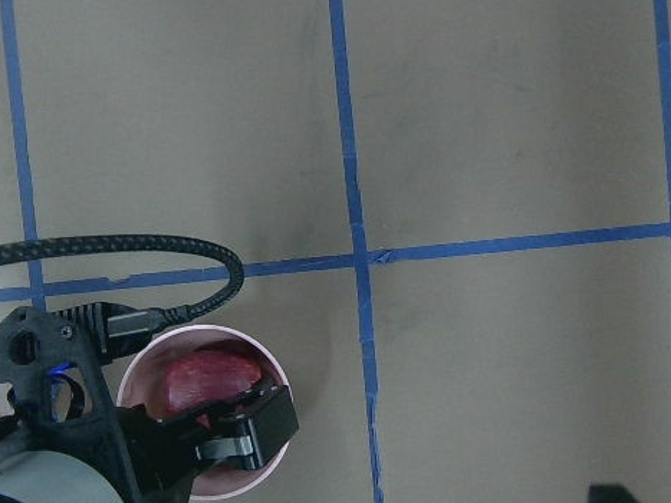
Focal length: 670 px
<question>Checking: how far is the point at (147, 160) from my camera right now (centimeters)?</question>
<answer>Maybe 49 cm.</answer>
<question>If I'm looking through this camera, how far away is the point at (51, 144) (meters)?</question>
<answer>Looks like 0.49 m.</answer>
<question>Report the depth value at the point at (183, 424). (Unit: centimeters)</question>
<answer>I'd say 34 cm.</answer>
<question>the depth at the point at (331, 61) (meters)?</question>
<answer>Maybe 0.49 m.</answer>
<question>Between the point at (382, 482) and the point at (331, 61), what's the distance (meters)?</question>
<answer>~0.32 m</answer>
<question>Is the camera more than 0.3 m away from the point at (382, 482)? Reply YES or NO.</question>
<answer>YES</answer>
